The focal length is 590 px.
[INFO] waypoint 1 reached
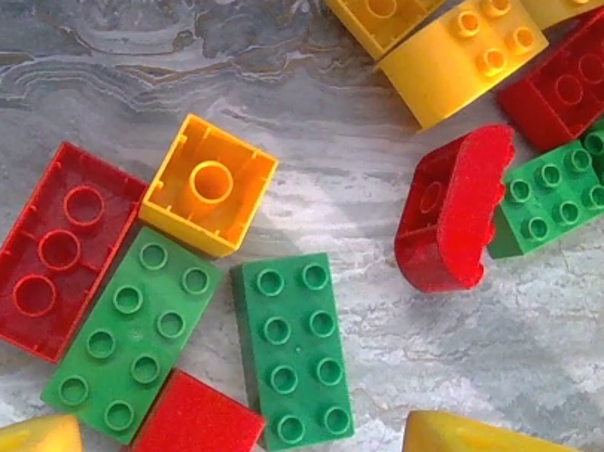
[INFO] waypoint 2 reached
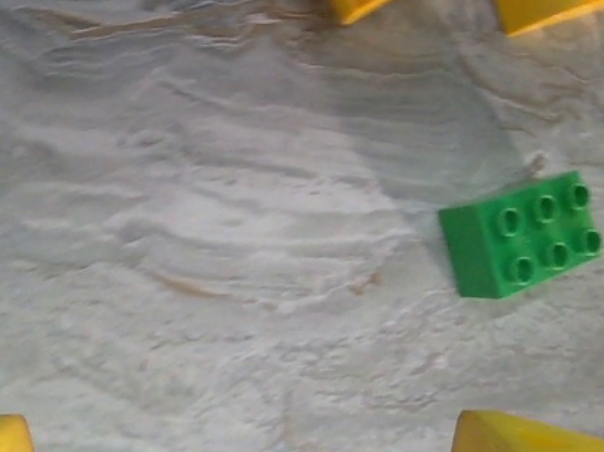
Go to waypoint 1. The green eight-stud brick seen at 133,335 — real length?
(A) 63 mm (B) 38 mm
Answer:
(A) 63 mm
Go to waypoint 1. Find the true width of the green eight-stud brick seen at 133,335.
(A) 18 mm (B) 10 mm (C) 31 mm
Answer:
(C) 31 mm
